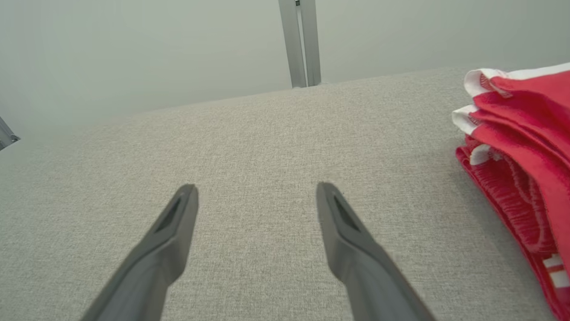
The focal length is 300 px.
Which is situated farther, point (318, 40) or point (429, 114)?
point (318, 40)

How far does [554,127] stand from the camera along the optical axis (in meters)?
0.179

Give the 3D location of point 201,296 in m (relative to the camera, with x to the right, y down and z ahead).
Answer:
(-0.060, 0.099, 0.206)

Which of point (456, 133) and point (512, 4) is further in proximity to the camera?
point (512, 4)

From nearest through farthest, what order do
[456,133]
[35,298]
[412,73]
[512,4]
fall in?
1. [35,298]
2. [456,133]
3. [412,73]
4. [512,4]

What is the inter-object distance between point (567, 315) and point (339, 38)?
645 millimetres

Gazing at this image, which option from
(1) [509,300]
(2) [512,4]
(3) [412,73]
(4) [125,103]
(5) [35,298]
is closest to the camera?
(1) [509,300]

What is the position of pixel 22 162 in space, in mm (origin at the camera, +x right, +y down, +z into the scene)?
(-423, 3, 422)

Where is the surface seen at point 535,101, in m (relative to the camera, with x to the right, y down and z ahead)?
(0.145, -0.034, 0.188)

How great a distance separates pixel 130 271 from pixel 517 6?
834 millimetres

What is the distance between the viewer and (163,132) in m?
0.409

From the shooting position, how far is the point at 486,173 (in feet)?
0.727

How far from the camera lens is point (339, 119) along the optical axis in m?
0.355

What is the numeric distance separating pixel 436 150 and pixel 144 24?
0.699 m

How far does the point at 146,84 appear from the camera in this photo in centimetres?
78.0

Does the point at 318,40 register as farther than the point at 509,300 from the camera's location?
Yes

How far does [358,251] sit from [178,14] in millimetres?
745

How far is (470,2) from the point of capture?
2.113 feet

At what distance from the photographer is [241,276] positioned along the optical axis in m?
0.213

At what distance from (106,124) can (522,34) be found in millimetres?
852

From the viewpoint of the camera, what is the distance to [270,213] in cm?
25.3

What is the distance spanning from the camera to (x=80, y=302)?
0.706 feet

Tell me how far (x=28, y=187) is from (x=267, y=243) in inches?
13.94
